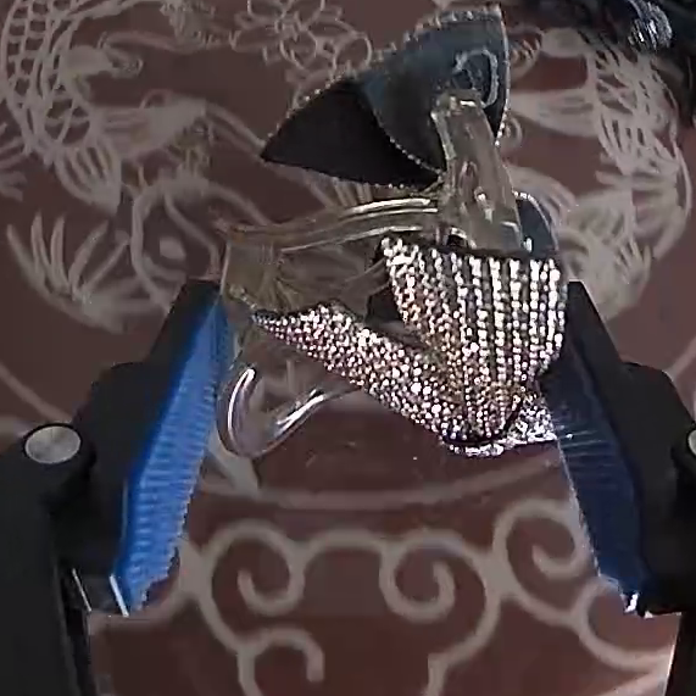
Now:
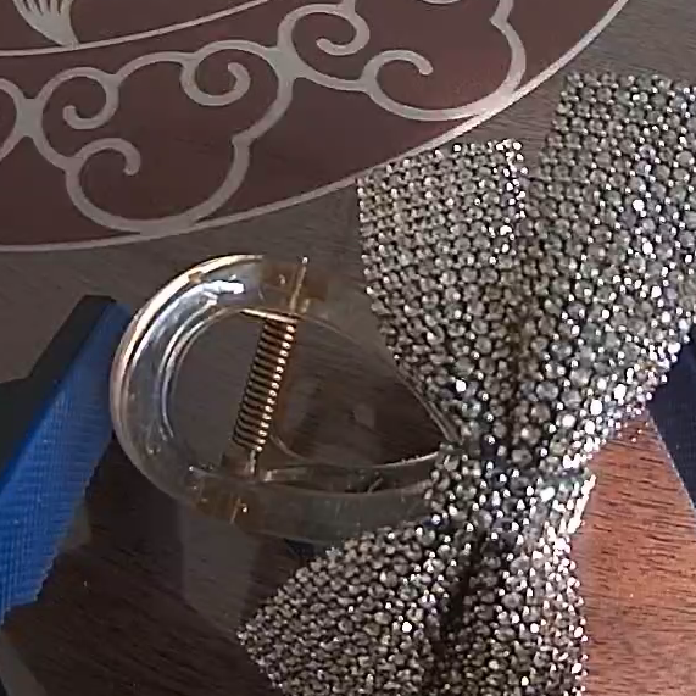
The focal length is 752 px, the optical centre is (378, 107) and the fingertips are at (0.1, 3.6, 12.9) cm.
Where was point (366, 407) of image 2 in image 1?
out of view
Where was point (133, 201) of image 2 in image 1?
out of view
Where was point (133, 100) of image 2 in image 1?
[321, 588]
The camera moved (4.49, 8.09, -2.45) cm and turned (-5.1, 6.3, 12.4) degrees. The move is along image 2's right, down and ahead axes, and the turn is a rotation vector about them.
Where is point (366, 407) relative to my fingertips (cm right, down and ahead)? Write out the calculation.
Match in image 1: out of view, so can't triangulate
Estimated depth ≈ 11.1 cm
Right of the camera ≈ -0.2 cm
Down from the camera ≈ 4.7 cm
Offset = (right, down, depth) − fingertips = (-0.2, 4.7, 11.1) − (0.1, 3.6, 12.9) = (-0.3, 1.1, -1.8) cm
Between the fingers? yes
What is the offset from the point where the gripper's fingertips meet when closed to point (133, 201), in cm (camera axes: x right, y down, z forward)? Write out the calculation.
Match in image 1: out of view, so can't triangulate
Estimated depth ≈ 13.4 cm
Right of the camera ≈ -4.6 cm
Down from the camera ≈ 1.8 cm
Offset = (right, down, depth) − fingertips = (-4.6, 1.8, 13.4) − (0.1, 3.6, 12.9) = (-4.7, -1.8, 0.5) cm
Between the fingers? maybe
